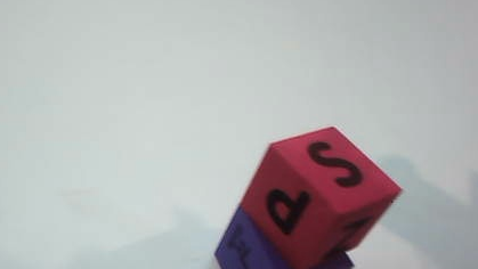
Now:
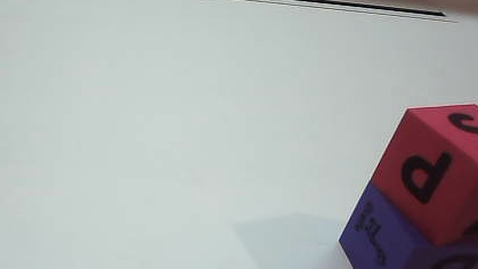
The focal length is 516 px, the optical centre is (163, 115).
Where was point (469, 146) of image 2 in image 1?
[325, 185]
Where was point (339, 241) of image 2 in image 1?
[214, 254]
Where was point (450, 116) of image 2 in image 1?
[308, 148]
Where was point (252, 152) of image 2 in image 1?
[129, 159]
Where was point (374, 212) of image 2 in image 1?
[244, 235]
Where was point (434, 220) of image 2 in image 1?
[295, 251]
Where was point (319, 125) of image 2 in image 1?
[196, 117]
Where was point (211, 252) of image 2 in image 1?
out of view
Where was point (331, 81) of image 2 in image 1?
[207, 61]
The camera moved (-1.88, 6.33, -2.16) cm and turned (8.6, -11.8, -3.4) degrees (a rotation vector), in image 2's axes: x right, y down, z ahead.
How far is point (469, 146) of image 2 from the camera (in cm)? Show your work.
Same point in image 1: (325, 185)
Lens distortion: small
Corrected for the turn = (325, 185) rotated by (-8.6, 11.8, 3.4) degrees = (453, 291)
Disparity in y = 291 - 146 = 145 px
Pixels from centre = 291 - 115 = 176 px
Depth = (focal length * move down - pixels from centre * move ahead) / disparity = (516 * 6.33 - 176 * (-2.16)) / 145 = (3266.28 - (-380.16)) / 145 = 3646.44 / 145 = 25.1 cm
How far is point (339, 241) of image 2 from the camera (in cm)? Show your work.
Same point in image 1: (214, 254)
Lens distortion: small
Corrected for the turn = (214, 254) rotated by (-8.6, 11.8, 3.4) degrees = (320, 356)
Disparity in y = 356 - 241 = 115 px
Pixels from centre = 356 - 115 = 241 px
Depth = (focal length * move down - pixels from centre * move ahead) / disparity = (516 * 6.33 - 241 * (-2.16)) / 115 = (3266.28 - (-520.56)) / 115 = 3786.84 / 115 = 32.9 cm
